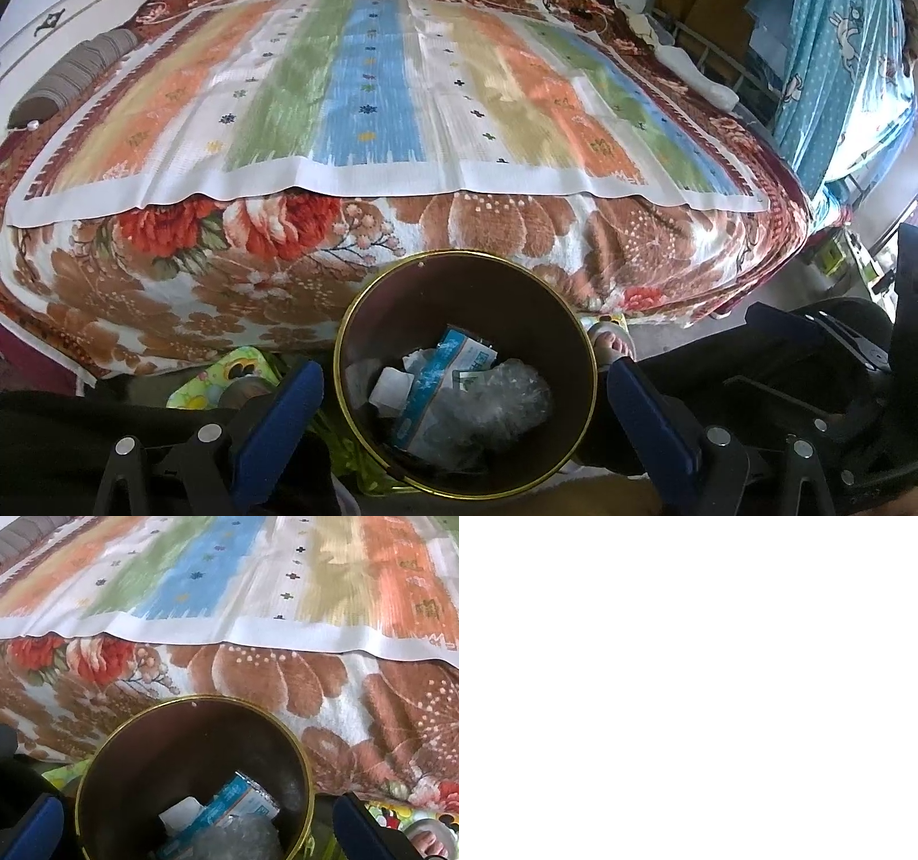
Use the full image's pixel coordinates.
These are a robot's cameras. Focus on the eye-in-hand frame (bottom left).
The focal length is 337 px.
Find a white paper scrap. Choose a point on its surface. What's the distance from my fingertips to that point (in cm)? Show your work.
Where the fingertips would meet: at (199, 797), depth ≈ 12.9 cm
White paper scrap: at (178, 815), depth ≈ 49.1 cm
Ahead = object depth - fingertip depth = 49.1 - 12.9 = 36.2 cm
Right of the fingertips ≈ -2.9 cm
Down from the fingertips ≈ 13.1 cm
Straight-line distance = sqrt(ahead^2 + right^2 + down^2) = sqrt(36.2^2 + (-2.9)^2 + 13.1^2) = 38.6 cm
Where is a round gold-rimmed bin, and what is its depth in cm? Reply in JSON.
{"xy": [301, 774], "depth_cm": 32.0}
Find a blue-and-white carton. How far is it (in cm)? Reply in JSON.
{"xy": [234, 795], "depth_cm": 44.8}
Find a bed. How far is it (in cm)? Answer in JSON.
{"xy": [310, 565], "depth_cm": 44.4}
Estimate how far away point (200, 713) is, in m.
0.404
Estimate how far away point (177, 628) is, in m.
0.400
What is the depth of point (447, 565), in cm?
39.9
